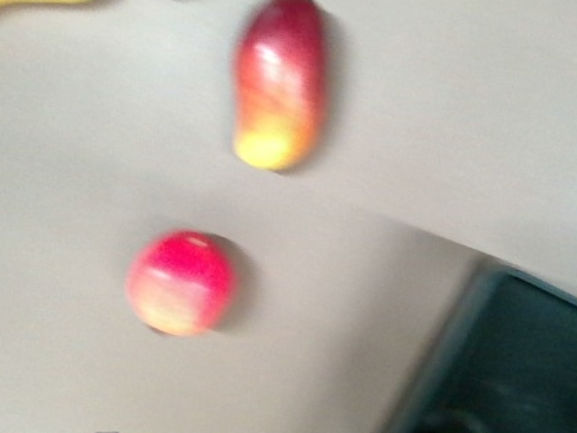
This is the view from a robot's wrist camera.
- Tell me if the surface at (208, 252) is nearer to the camera than 20 cm.
- No.
- Q: distance between the surface at (536, 419) and the surface at (502, 94) in centimeters? Tell me briefly.
- approx 25.1 cm
- Estimate the real-world distance between the surface at (208, 252) and the surface at (39, 336). (Unit: centimeters) Tell me briefly.
- 21.7 cm
- Give me the depth of the surface at (204, 168). (Unit: centimeters) Tell me briefly.
- Roughly 44.3 cm.
